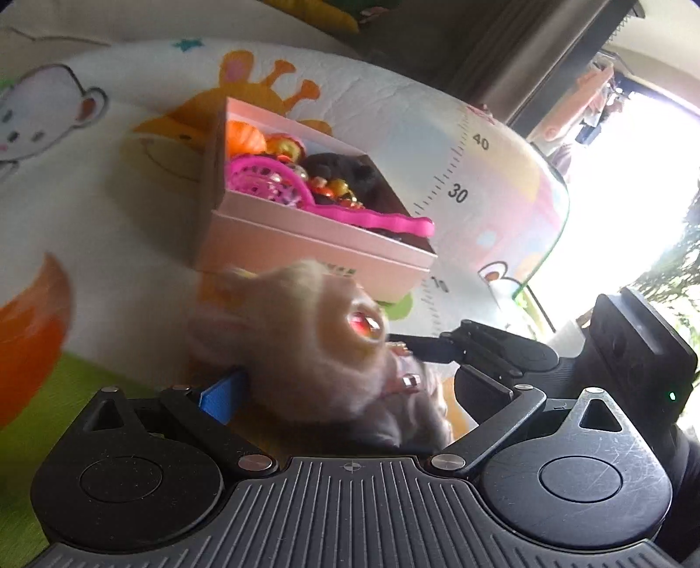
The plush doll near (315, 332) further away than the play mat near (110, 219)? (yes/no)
No.
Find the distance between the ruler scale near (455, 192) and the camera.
About 18.1 inches.
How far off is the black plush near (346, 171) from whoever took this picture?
Roughly 13.0 inches from the viewpoint.
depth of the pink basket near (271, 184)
Around 8.3 inches.
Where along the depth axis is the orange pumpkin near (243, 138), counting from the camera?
I'd say 11.1 inches.
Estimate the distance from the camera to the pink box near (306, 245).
9.0 inches or so.
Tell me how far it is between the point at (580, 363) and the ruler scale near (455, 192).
Around 13.4 inches, point to point.
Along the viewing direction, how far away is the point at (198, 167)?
That's 11.5 inches.
